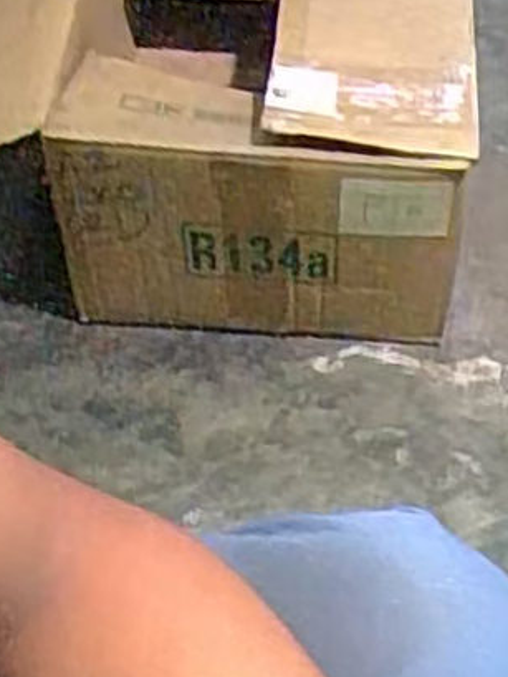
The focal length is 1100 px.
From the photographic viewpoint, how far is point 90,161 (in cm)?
90.2

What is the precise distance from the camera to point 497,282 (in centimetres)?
111.4

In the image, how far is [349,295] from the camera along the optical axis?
97.0cm

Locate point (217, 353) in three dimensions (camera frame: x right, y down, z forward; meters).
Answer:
(-0.033, 0.015, 1.032)

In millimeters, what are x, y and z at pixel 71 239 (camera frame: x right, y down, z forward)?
(-150, -80, 963)

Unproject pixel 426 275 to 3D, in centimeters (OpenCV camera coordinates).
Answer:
(14.6, -5.2, 93.4)

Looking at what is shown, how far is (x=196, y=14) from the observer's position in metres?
1.204

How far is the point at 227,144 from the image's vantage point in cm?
87.7

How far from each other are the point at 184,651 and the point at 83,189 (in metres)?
0.628

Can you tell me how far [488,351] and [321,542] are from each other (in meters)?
0.657

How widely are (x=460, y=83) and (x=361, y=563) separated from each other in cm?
61.7

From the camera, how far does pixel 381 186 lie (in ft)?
2.894

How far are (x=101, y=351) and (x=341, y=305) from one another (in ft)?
0.727

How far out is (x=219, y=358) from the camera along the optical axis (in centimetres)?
103.1

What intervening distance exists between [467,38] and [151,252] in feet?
1.055

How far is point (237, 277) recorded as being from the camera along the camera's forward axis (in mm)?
972

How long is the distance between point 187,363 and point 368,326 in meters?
0.169

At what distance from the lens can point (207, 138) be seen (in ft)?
2.920
